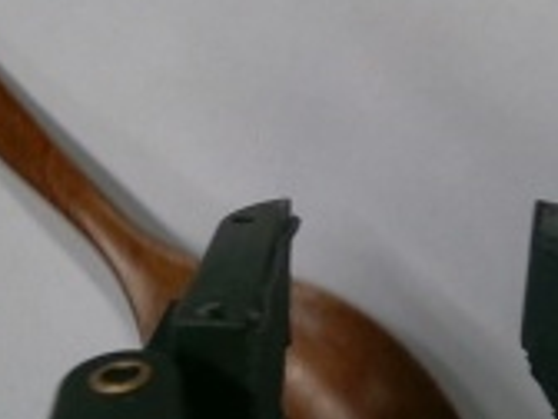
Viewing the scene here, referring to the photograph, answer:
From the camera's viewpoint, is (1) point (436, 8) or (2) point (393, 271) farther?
(1) point (436, 8)

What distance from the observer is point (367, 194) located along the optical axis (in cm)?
14.0

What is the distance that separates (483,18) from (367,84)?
0.030 metres

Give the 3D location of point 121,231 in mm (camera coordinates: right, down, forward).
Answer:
(-30, 4, 144)

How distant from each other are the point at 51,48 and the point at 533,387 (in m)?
0.128

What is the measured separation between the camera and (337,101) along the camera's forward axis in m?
0.150

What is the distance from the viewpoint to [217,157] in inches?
5.90

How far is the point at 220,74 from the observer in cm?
15.9

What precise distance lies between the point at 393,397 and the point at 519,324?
0.035 metres

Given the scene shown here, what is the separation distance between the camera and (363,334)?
0.377 ft

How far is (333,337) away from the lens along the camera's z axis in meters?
0.109

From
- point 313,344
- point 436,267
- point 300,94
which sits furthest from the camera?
point 300,94

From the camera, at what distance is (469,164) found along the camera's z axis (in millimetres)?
138

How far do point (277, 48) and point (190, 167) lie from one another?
0.109 feet

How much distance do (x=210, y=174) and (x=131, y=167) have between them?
0.68 inches

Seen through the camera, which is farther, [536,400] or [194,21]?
[194,21]

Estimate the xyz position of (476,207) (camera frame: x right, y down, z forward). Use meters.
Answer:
(0.037, 0.000, 0.134)

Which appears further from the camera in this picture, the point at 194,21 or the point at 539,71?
the point at 194,21

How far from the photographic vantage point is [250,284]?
3.02 inches

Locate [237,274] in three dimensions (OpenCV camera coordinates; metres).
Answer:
(-0.004, 0.007, 0.079)

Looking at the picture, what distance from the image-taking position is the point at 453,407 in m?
0.110

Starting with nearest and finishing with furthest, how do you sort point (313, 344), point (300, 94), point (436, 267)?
point (313, 344), point (436, 267), point (300, 94)
